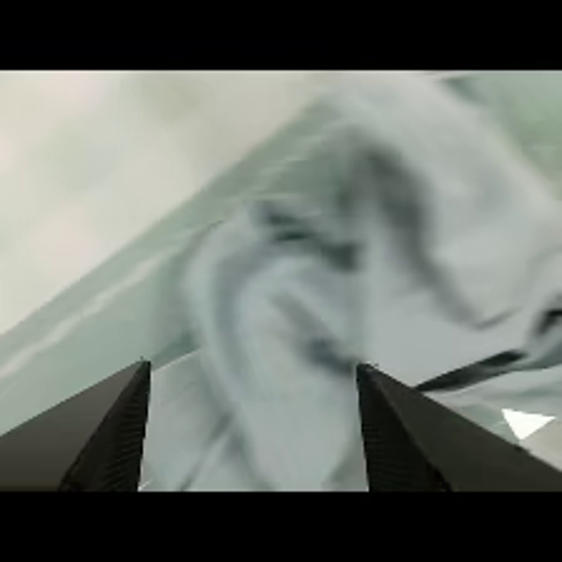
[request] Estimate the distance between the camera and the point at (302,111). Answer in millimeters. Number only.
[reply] 378
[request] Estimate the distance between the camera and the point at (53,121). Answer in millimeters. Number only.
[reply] 357
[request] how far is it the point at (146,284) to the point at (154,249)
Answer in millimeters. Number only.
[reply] 22
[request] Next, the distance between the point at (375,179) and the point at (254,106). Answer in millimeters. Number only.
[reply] 90
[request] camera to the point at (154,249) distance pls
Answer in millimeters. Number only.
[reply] 373
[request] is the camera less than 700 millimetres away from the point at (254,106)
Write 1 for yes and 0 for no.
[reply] 1
